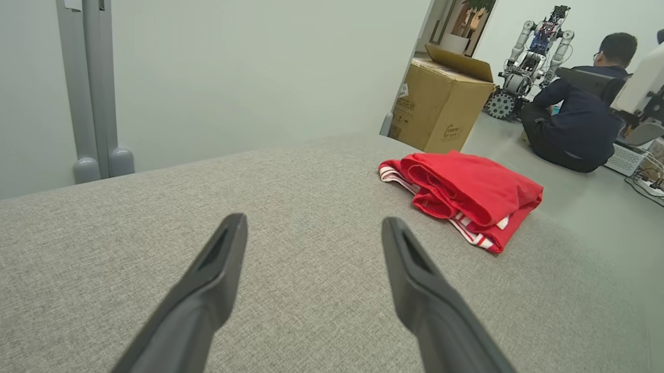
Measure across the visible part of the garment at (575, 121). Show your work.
Actual size ≈ 44.1 cm
Opposite edges: (533, 99), (613, 141)
Size in the image = √((613 - 533)² + (141 - 99)²) = 90 px
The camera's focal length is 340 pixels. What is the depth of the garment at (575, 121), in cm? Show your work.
Depth = focal length · actual size / size in the image = 340 · 44.1 / 90 = 166.6 cm
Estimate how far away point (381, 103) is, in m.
1.014
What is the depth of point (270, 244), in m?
0.256
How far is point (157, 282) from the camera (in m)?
0.202
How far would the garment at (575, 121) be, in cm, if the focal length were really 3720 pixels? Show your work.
Depth = focal length · actual size / size in the image = 3720 · 44.1 / 90 = 1822.8 cm
